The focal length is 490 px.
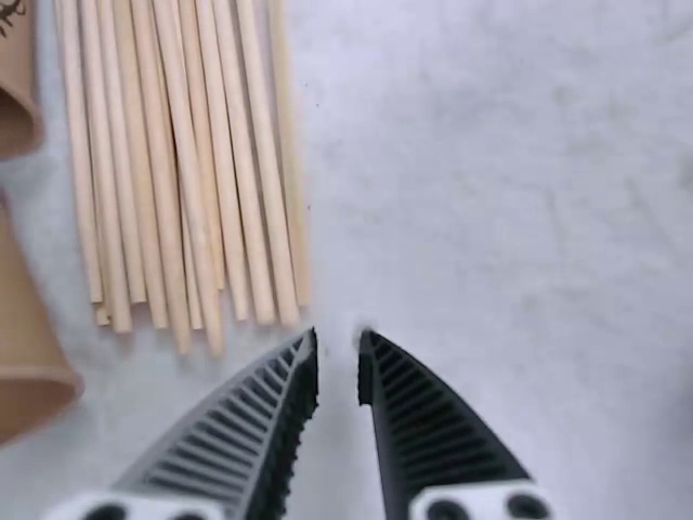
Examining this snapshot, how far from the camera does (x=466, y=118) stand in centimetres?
15.9

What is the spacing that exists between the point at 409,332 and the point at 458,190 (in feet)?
0.160

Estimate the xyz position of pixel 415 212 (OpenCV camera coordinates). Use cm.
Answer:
(2.6, -1.4, 16.1)

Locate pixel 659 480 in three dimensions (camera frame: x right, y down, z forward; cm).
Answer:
(10.1, 7.0, 15.3)

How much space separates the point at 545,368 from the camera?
156mm

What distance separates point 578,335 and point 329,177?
9.4cm

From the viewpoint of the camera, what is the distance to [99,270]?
0.557 feet

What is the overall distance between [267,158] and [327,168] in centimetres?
2.0

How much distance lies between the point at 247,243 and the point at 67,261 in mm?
70

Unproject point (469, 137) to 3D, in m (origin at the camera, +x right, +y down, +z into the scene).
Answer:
(0.043, -0.038, 0.159)

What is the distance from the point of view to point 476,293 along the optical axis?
15.9 centimetres

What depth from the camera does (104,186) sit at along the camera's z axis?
16.8cm

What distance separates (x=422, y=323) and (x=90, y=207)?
0.120 m

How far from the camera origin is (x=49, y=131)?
0.576ft

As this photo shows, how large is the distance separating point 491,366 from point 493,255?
0.117 ft

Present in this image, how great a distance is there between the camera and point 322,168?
0.541ft

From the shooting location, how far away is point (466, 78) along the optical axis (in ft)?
0.522

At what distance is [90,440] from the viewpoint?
178 mm
